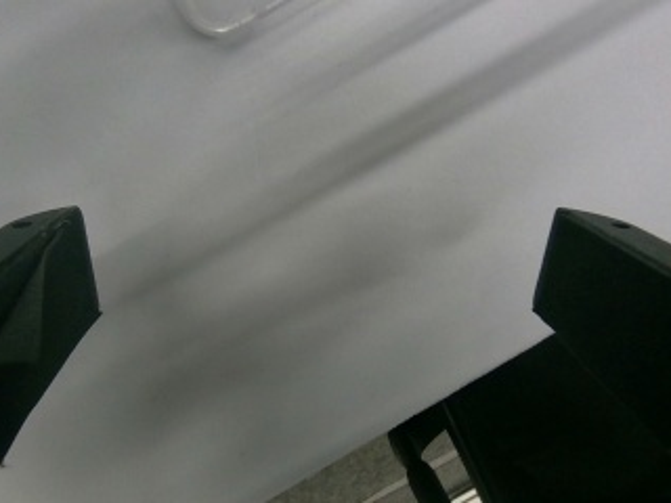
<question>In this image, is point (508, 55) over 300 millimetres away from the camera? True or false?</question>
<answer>false</answer>
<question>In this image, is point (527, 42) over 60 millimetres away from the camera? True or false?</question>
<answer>true</answer>
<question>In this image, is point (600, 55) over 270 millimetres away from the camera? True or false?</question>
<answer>false</answer>
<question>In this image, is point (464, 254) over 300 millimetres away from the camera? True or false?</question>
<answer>false</answer>
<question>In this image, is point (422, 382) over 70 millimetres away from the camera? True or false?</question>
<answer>true</answer>
